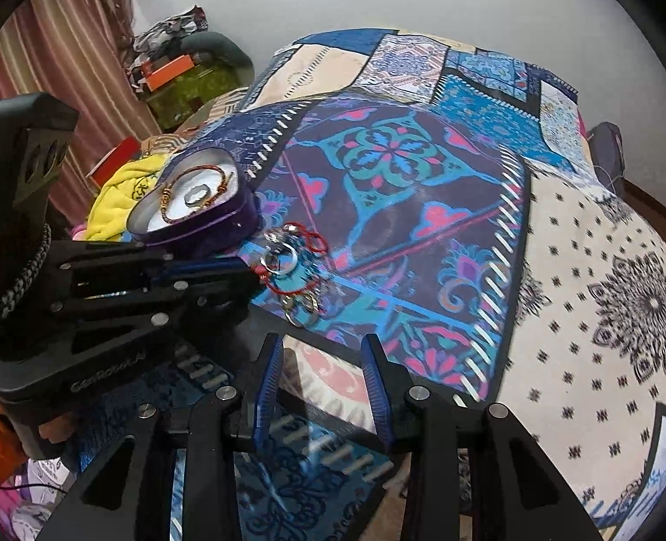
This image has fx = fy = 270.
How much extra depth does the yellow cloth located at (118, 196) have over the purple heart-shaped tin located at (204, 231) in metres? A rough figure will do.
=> About 0.24 meters.
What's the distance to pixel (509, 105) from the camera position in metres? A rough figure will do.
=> About 0.38 meters.
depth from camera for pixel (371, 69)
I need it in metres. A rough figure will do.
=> About 0.46 meters.
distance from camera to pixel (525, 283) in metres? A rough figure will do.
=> About 0.13 meters.
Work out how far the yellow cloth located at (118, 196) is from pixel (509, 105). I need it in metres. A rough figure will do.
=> About 0.81 meters.
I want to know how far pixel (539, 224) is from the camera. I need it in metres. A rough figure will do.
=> About 0.14 meters.
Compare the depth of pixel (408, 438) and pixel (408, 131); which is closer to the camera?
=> Pixel (408, 438).
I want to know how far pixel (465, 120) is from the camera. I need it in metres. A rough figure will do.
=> About 0.35 meters.
